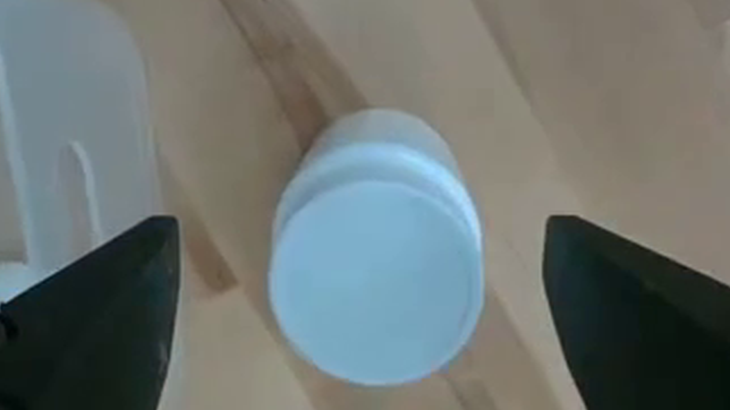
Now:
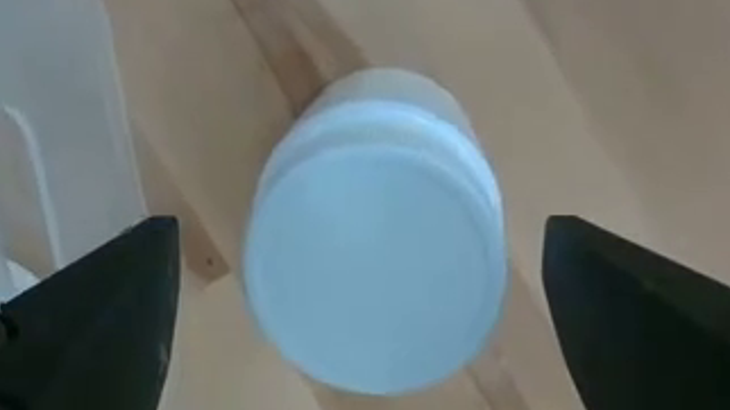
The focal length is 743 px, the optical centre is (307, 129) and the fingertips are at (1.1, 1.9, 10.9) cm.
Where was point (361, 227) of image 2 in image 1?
[367, 249]
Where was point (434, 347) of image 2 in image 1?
[420, 348]
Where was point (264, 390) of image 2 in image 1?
[263, 390]
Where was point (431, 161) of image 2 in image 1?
[423, 195]
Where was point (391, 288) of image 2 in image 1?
[389, 299]
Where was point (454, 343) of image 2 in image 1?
[436, 348]
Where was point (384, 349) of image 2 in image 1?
[381, 348]
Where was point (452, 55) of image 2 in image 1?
[440, 99]
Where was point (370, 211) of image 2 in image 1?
[375, 236]
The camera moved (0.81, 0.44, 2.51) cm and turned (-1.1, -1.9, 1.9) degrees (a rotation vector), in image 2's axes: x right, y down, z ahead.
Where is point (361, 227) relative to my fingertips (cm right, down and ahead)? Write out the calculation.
Same point in image 1: (367, 249)
Lens distortion: small
Corrected for the turn = (367, 249) rotated by (1.1, 1.9, -1.9) degrees = (395, 232)
Parallax in x = 395 - 361 = 34 px
Pixels from centre = 395 - 307 = 88 px
Depth = (focal length × move right - pixels from centre × move ahead) / parallax = (743 × 0.81 - 88 × 2.51) / 34 = (601.83 - 220.88) / 34 = 380.95 / 34 = 11.2 cm
Right of the camera = (x - centre x) × depth / focal length = (361 - 307) × 11.2 / 743 = 0.8 cm
Down from the camera = (y - centre y) × depth / focal length = (227 - 129) × 11.2 / 743 = 1.5 cm
Offset = (right, down, depth) - fingertips = (0.8, 1.5, 11.2) - (1.1, 1.9, 10.9) = (-0.3, -0.4, 0.3) cm
Is that point where the fingertips would close? yes
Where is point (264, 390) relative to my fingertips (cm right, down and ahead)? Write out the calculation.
Same point in image 1: (263, 390)
Lens distortion: small
Corrected for the turn = (263, 390) rotated by (1.1, 1.9, -1.9) degrees = (296, 375)
Parallax in x = 296 - 264 = 32 px
Pixels from centre = 296 - 307 = -11 px
Depth = (focal length × move right - pixels from centre × move ahead) / parallax = (743 × 0.81 - (-11) × 2.51) / 32 = (601.83 - (-27.61)) / 32 = 629.44 / 32 = 19.7 cm
Right of the camera = (x - centre x) × depth / focal length = (264 - 307) × 19.7 / 743 = -1.1 cm
Down from the camera = (y - centre y) × depth / focal length = (390 - 129) × 19.7 / 743 = 6.9 cm
Offset = (right, down, depth) - fingertips = (-1.1, 6.9, 19.7) - (1.1, 1.9, 10.9) = (-2.2, 5.0, 8.8) cm
Is that point where the fingertips would close? no
